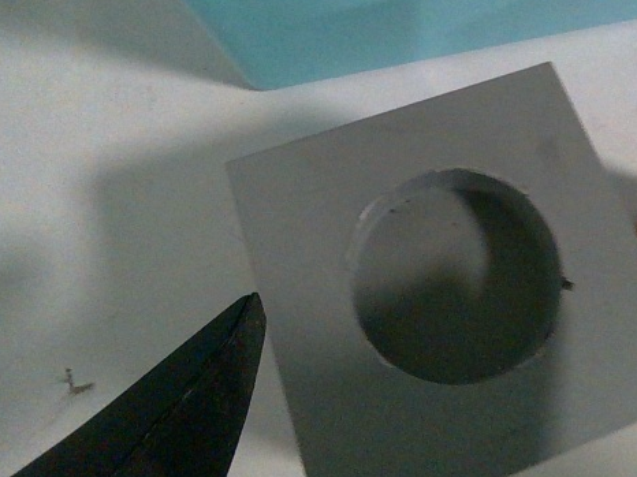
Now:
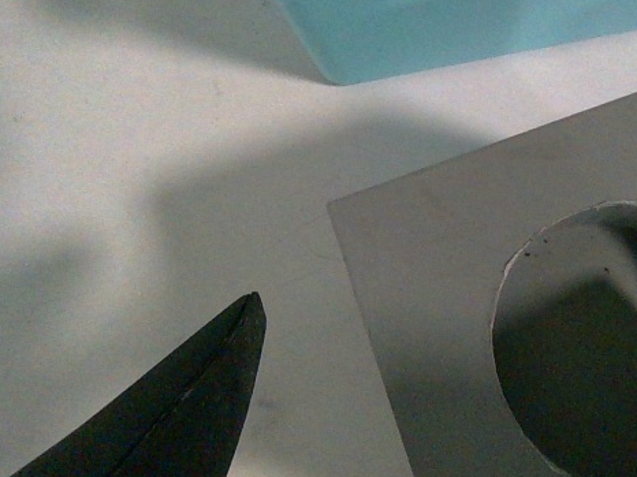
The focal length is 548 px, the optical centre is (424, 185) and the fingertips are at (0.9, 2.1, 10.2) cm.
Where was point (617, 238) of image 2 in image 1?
[462, 199]
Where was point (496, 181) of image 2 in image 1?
[361, 149]
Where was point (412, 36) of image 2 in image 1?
[322, 47]
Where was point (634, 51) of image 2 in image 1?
[520, 58]
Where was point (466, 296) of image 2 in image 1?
[334, 239]
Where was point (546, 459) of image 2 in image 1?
[380, 357]
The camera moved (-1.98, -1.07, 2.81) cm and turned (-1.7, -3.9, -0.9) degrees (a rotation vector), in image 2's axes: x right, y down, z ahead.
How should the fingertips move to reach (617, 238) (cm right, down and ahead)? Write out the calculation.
Same point in image 1: (462, 199)
Lens distortion: small
Without the rotation = (462, 199) rotated by (1.7, 3.9, 0.9) degrees = (500, 184)
Parallax in x = 500 - 617 = -117 px
Pixels from centre = 500 - 424 = 76 px
Depth = (focal length × move right - pixels from centre × move ahead) / parallax = (548 × (-1.98) - 76 × 2.81) / (-117) = (-1085.04 - 213.56) / (-117) = -1298.6 / (-117) = 11.1 cm
Right of the camera = (x - centre x) × depth / focal length = (617 - 424) × 11.1 / 548 = 3.9 cm
Down from the camera = (y - centre y) × depth / focal length = (238 - 185) × 11.1 / 548 = 1.1 cm
Offset = (right, down, depth) - fingertips = (3.9, 1.1, 11.1) - (0.9, 2.1, 10.2) = (3.0, -1.0, 0.9) cm
Between the fingers? maybe
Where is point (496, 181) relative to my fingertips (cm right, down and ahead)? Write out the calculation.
Same point in image 1: (361, 149)
Lens distortion: small
Without the rotation = (361, 149) rotated by (1.7, 3.9, 0.9) degrees = (399, 132)
Parallax in x = 399 - 496 = -97 px
Pixels from centre = 399 - 424 = -25 px
Depth = (focal length × move right - pixels from centre × move ahead) / parallax = (548 × (-1.98) - (-25) × 2.81) / (-97) = (-1085.04 - (-70.25)) / (-97) = -1014.79 / (-97) = 10.5 cm
Right of the camera = (x - centre x) × depth / focal length = (496 - 424) × 10.5 / 548 = 1.4 cm
Down from the camera = (y - centre y) × depth / focal length = (181 - 185) × 10.5 / 548 = -0.1 cm
Offset = (right, down, depth) - fingertips = (1.4, -0.1, 10.5) - (0.9, 2.1, 10.2) = (0.5, -2.2, 0.3) cm
Between the fingers? maybe
